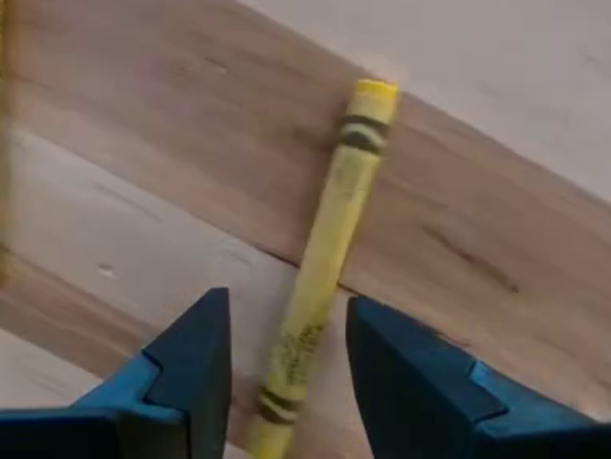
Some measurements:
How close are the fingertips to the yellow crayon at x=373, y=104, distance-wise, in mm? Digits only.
45

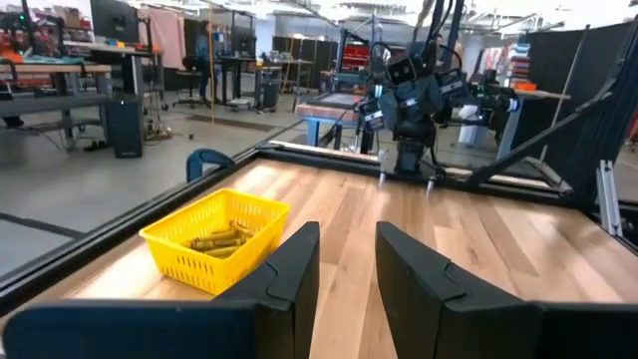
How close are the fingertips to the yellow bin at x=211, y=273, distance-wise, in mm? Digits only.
258

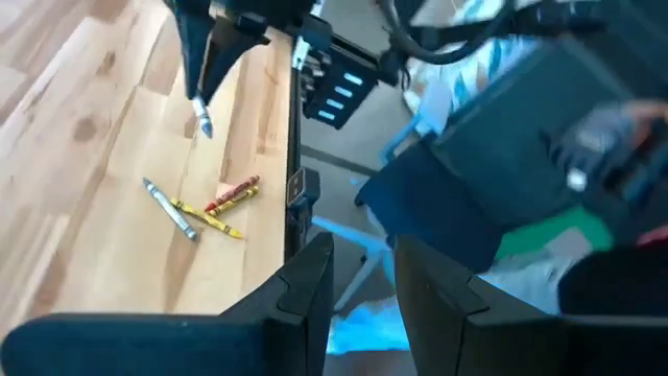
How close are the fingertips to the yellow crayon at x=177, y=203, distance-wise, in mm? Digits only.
345

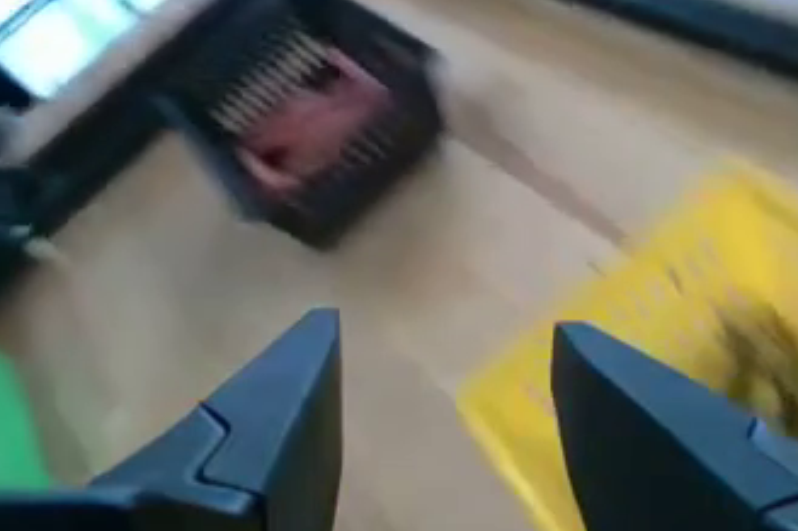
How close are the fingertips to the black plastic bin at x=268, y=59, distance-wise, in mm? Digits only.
398

